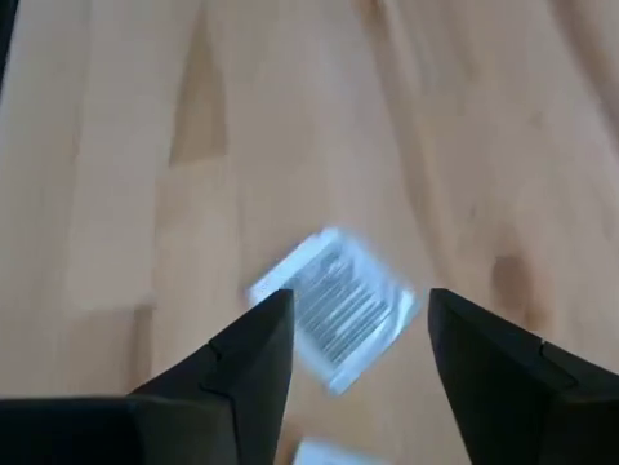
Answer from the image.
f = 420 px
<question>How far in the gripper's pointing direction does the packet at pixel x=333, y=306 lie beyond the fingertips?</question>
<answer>2.3in</answer>
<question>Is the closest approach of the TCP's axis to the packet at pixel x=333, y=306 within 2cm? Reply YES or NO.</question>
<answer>NO</answer>
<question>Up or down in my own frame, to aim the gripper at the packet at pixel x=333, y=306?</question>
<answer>down</answer>
